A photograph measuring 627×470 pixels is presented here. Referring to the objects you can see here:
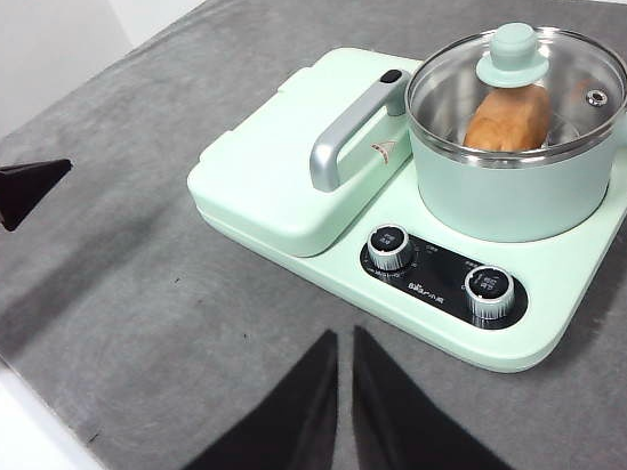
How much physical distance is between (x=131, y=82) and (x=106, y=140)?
151mm

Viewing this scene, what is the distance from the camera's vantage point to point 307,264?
430 millimetres

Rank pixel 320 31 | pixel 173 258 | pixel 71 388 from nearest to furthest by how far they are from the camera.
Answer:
1. pixel 71 388
2. pixel 173 258
3. pixel 320 31

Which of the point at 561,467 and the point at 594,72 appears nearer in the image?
the point at 561,467

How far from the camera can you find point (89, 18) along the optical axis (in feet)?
4.74

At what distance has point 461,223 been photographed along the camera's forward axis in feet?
1.31

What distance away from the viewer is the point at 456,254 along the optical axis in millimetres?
395

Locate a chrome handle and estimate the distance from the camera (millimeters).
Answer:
(348, 135), 419 millimeters

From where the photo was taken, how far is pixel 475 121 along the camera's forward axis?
37.2 cm

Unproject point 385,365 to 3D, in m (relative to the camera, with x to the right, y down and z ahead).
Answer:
(0.014, 0.026, 0.101)

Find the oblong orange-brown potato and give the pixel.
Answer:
[508,119]

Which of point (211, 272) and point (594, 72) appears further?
point (211, 272)

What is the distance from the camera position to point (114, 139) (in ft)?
2.42

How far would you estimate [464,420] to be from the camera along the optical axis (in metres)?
0.37

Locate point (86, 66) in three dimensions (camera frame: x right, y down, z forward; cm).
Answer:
(-63.9, -47.6, 148.7)

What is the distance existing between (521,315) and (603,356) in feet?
0.27

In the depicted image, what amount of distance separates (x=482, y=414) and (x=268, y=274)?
232mm

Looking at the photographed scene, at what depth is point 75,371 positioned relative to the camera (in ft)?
1.60

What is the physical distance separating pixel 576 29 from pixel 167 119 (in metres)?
0.56
